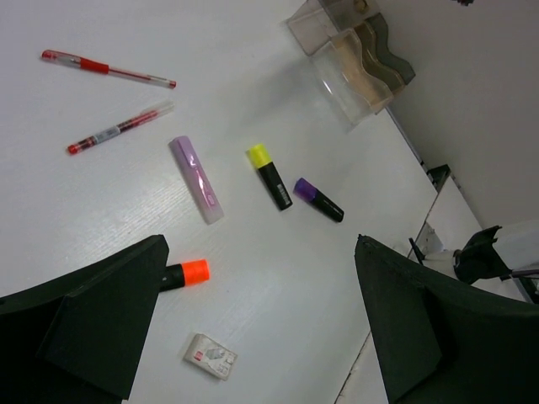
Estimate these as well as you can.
- The white eraser, relative to the gripper: left side or right side?
- left
- Which one's closer to my fingers, the orange highlighter at column 189, row 273 or the purple highlighter at column 318, row 199?
- the orange highlighter
- How far apart are the jaw tips and the lilac marker, in millimeters? No need to be exact.
- roughly 292 mm
- Robot self-check: advance 480 mm in gripper direction; still short of the yellow highlighter at column 269, row 176?
- no
- For alignment with the yellow highlighter at column 269, row 176, what lateral step should the arm take, in millimeters? No need to be exact.
- 5 mm to the right
